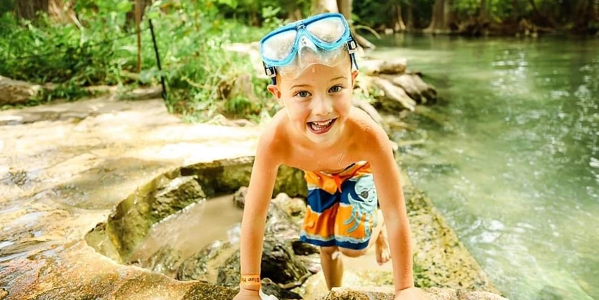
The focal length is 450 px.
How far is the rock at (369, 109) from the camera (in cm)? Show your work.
Opposite edges: (353, 98), (382, 120)
Real size ~ 37.5 cm
Apparent size = sqrt((382 - 353)**2 + (120 - 98)**2) = 36 px
Distance from the camera = focal length * real size / apparent size = 450 * 37.5 / 36 = 468.8 cm
